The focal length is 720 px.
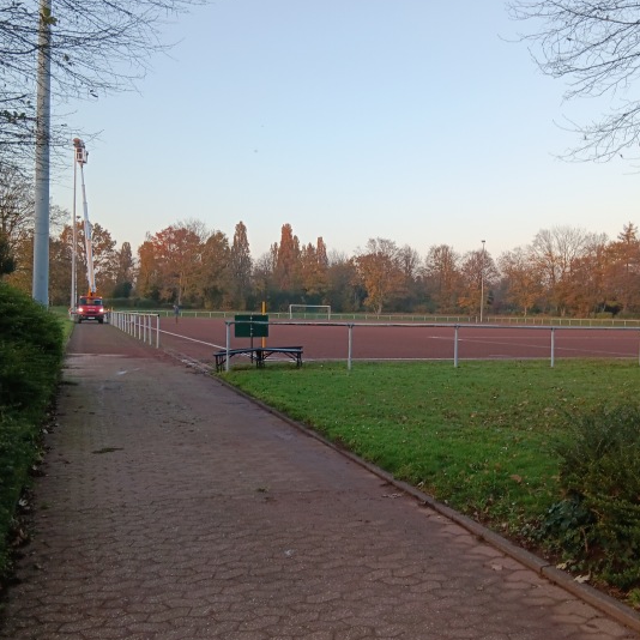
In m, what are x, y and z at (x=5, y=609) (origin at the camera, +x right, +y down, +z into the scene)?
(-1.64, 1.51, 3.76)

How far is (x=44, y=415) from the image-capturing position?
9.13 meters

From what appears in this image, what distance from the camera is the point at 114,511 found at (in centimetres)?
555

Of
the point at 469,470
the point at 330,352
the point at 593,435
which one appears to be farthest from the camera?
the point at 330,352

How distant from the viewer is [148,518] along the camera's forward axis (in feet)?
17.6

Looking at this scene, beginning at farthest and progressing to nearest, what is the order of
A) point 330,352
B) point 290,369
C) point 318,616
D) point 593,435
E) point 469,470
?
point 330,352 > point 290,369 > point 469,470 > point 593,435 > point 318,616

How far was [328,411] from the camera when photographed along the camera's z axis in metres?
10.1

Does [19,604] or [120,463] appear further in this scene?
[120,463]

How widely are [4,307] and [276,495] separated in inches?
200

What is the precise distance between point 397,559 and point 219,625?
1.37 m

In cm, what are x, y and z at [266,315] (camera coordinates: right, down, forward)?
(-135, -10, 1823)

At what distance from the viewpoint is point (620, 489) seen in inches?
164

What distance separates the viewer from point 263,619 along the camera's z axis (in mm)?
3645

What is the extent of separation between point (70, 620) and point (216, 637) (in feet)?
2.60

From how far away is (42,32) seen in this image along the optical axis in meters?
6.38

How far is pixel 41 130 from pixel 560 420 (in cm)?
684

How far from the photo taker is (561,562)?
172 inches

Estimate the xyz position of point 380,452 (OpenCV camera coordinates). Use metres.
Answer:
(0.62, 1.36, 7.35)

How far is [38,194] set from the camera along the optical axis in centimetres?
1236

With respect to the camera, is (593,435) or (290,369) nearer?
(593,435)

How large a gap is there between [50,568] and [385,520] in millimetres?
2341

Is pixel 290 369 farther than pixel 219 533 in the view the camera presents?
Yes

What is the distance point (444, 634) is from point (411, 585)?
62 centimetres
